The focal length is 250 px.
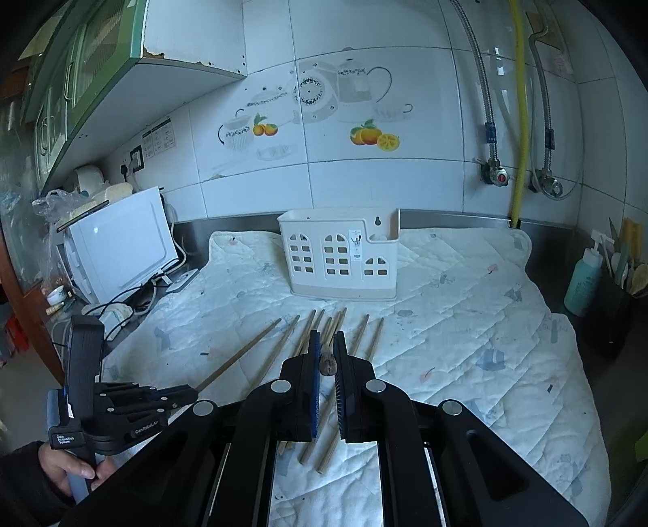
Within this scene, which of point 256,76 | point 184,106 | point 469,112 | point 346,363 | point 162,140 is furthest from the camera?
point 162,140

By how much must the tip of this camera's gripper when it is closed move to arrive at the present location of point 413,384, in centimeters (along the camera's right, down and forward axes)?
(10.2, 8.8, 12.5)

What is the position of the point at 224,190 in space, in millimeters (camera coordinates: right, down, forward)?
(-262, -226, 598)

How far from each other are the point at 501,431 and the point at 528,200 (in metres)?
0.459

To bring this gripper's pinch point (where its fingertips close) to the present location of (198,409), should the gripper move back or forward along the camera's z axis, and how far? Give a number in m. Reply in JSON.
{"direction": "back", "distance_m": 0.070}

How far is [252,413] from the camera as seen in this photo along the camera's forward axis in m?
0.060

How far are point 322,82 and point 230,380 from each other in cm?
56.0

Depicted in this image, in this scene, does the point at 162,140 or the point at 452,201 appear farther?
the point at 162,140

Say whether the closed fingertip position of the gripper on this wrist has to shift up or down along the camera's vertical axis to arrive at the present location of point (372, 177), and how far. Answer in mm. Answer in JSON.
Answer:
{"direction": "up", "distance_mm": 239}

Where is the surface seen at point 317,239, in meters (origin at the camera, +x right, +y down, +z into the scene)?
(-0.009, -0.056, 0.387)

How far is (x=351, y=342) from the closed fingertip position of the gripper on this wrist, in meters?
0.214

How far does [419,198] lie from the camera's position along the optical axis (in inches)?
18.51

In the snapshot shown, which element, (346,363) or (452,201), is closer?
(346,363)

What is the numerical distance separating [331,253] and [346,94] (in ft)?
1.088

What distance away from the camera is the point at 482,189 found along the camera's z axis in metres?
0.414

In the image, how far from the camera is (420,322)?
346 mm

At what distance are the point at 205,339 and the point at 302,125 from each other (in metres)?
0.458

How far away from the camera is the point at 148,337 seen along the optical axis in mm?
369

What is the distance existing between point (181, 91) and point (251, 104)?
0.180 m

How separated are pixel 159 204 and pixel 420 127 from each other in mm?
680

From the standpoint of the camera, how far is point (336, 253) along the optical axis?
15.32 inches

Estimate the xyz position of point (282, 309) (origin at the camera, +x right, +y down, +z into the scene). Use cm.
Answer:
(-6.8, 5.8, 41.7)

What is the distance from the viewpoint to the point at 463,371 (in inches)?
9.96

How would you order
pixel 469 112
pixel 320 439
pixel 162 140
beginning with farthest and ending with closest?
pixel 162 140 → pixel 469 112 → pixel 320 439

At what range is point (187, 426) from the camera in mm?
52

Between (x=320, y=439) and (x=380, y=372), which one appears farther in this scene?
(x=380, y=372)

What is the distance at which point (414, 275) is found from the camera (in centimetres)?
46.7
